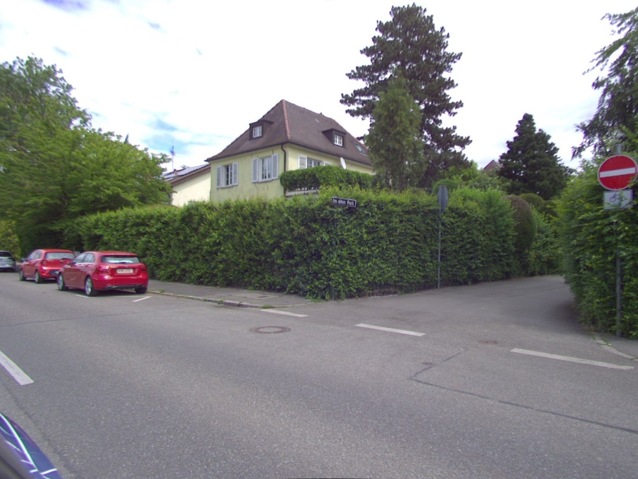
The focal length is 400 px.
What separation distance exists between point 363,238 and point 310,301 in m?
2.37

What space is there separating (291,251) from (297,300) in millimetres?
2280

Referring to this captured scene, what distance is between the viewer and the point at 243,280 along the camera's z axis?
14.0 meters

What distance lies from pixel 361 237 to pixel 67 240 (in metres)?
28.8

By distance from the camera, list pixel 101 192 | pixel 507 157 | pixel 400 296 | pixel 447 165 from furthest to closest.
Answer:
1. pixel 507 157
2. pixel 447 165
3. pixel 101 192
4. pixel 400 296

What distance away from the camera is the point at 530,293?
1230 cm

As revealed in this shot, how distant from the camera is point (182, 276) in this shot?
1679cm

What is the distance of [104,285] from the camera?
12.6 meters

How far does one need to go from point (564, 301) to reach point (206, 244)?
11953 millimetres

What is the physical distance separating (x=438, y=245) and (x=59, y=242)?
28857 millimetres

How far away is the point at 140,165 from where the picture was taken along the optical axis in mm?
27547

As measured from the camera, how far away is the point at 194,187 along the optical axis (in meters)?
40.3

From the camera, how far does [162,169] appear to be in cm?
2703

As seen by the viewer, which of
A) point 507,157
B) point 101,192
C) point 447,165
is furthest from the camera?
point 507,157

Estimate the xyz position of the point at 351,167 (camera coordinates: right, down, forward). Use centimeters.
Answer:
(228, -492, 2781)

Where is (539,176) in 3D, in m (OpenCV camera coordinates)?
(20.81, -5.80, 36.84)

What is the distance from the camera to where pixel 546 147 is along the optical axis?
3849cm

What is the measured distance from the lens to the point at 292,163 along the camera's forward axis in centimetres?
2357

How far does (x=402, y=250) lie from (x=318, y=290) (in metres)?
3.04

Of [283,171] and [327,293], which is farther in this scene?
[283,171]

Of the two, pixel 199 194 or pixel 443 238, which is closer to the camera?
pixel 443 238

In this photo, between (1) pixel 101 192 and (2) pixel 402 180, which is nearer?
(2) pixel 402 180

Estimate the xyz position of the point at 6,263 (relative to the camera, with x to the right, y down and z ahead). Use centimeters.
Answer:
(-2044, 152, 2683)
